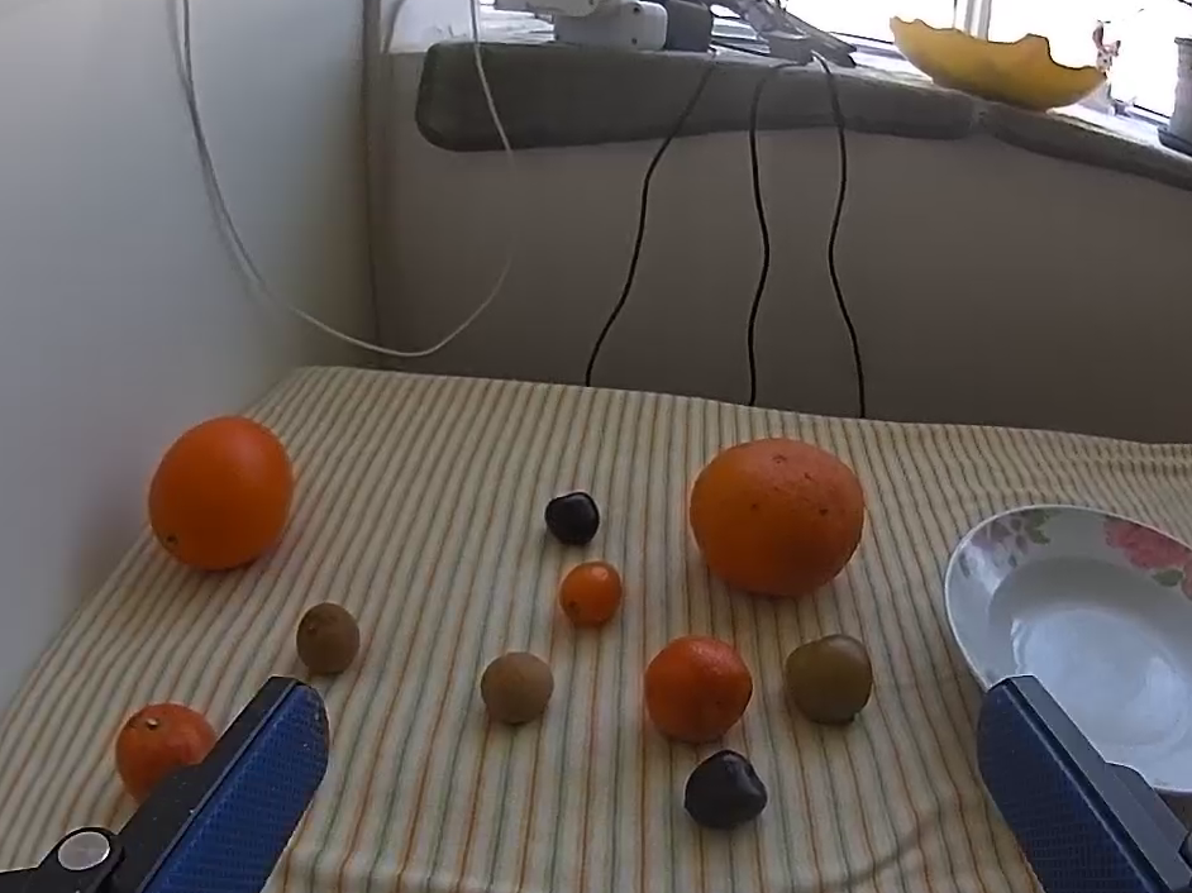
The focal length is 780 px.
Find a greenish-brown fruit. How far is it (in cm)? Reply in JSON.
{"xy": [830, 677], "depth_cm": 26.8}
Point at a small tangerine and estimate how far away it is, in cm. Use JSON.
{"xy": [160, 746], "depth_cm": 20.1}
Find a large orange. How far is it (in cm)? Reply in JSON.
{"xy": [777, 516], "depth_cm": 30.5}
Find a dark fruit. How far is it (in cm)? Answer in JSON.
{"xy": [571, 516], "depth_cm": 35.1}
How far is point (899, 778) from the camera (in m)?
0.252
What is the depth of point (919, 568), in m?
0.354
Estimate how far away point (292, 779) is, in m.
0.091
